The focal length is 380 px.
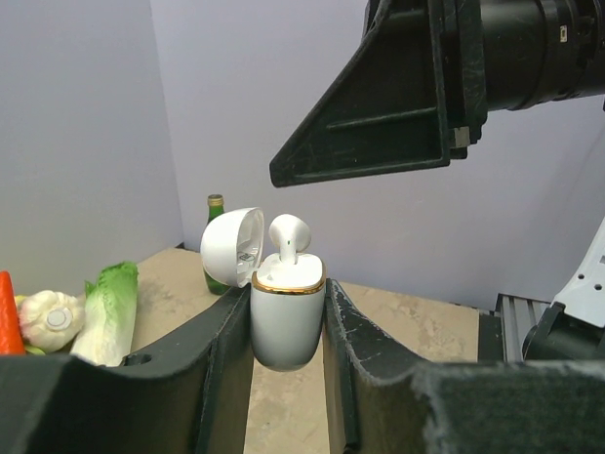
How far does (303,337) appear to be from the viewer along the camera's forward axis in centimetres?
11.0

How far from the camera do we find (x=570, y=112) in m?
0.551

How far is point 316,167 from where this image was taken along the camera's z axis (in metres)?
0.177

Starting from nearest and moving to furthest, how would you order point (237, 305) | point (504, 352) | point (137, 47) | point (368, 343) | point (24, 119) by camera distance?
point (368, 343)
point (237, 305)
point (504, 352)
point (24, 119)
point (137, 47)

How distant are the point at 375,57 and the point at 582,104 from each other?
545mm

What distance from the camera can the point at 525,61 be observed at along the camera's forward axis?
17.3 centimetres

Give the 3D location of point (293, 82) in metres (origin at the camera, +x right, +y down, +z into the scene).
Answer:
(-0.017, -0.271, 0.715)

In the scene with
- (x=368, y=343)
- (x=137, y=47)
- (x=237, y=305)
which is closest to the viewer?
(x=368, y=343)

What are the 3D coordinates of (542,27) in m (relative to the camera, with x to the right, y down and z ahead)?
(0.110, -0.091, 0.171)

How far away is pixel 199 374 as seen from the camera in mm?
66

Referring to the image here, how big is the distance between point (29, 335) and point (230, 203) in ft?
1.598

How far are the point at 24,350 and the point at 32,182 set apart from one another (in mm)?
300

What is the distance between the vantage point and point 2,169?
1.898 ft

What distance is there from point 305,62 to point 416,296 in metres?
0.494

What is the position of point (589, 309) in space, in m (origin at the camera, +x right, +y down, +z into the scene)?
(0.282, 0.080, 0.362)

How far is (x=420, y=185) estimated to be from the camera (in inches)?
26.80

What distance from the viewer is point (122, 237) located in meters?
0.797

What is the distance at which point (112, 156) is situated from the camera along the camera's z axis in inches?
29.50

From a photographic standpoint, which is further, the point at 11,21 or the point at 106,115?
the point at 106,115

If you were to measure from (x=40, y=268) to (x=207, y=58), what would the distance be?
499 mm

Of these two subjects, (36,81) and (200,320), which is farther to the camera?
(36,81)

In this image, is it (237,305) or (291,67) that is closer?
(237,305)

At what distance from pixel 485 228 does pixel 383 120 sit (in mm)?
572
